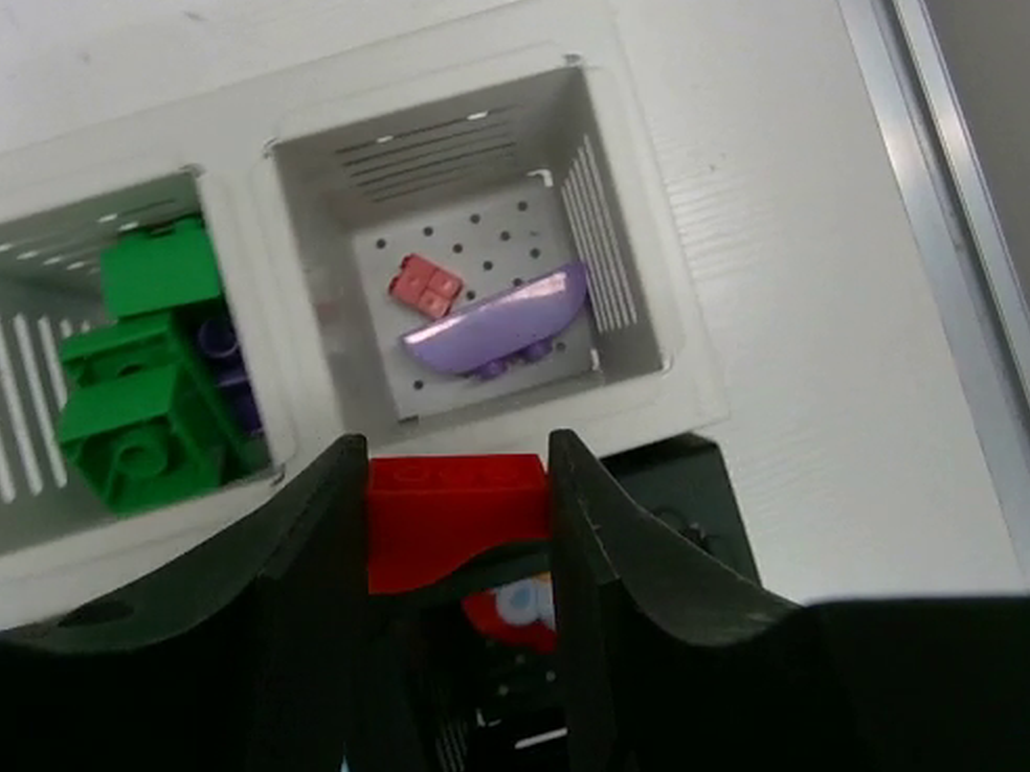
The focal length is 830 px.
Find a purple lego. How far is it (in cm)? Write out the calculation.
Location: (474, 342)
Endpoints: (428, 366), (586, 298)
Span in pixels = sqrt((586 - 428)^2 + (366 - 298)^2) = 172 px
Real span: about 5.5 cm
Depth = focal length * real span / span in pixels = 830 * 5.5 / 172 = 26.5 cm
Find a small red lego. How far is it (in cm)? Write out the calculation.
Location: (423, 285)
Endpoints: (400, 273), (453, 302)
Span in pixels = sqrt((453 - 400)^2 + (302 - 273)^2) = 60 px
Real span: about 2.1 cm
Depth = focal length * real span / span in pixels = 830 * 2.1 / 60 = 29.1 cm
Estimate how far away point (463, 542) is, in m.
0.141
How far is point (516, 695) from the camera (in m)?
0.289
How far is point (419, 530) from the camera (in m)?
0.140
